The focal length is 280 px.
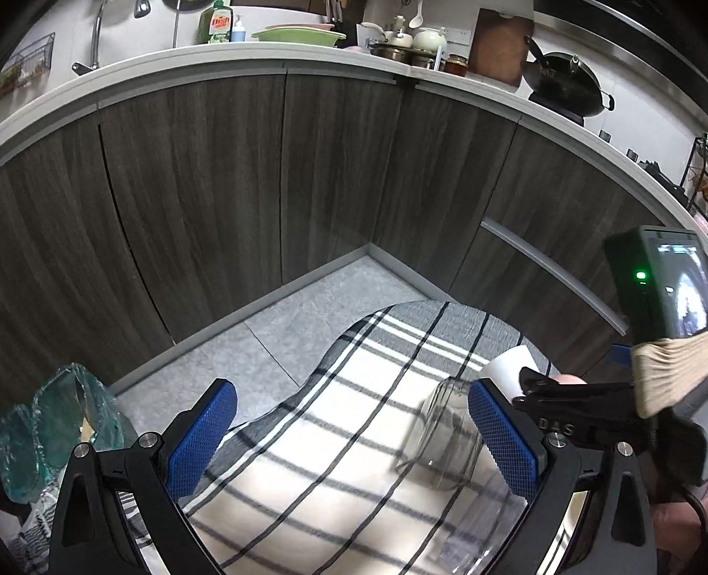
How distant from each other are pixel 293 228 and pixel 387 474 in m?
0.699

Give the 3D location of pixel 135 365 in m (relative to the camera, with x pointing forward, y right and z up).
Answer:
(0.581, -0.609, -0.208)

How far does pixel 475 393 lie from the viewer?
0.100 m

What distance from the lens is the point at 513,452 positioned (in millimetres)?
65

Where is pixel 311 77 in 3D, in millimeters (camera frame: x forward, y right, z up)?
(506, -97, 484)

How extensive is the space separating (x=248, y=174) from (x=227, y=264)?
0.792 ft

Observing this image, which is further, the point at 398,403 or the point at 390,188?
the point at 390,188

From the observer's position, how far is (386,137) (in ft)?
2.700

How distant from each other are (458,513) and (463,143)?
843mm

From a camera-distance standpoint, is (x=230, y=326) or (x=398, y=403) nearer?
(x=398, y=403)

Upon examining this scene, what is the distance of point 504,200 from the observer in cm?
69.2

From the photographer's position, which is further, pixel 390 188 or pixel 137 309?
pixel 390 188

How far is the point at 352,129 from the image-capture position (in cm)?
70.4

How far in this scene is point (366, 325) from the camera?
34.0 centimetres

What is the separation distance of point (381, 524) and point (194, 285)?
2.160 ft

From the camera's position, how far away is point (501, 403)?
0.083m

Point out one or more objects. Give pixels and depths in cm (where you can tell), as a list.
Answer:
- white cup (511, 371): 24.7 cm
- wok (566, 87)
- green plastic bag (50, 425)
- glass cup (443, 435)

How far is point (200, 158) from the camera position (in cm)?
45.7
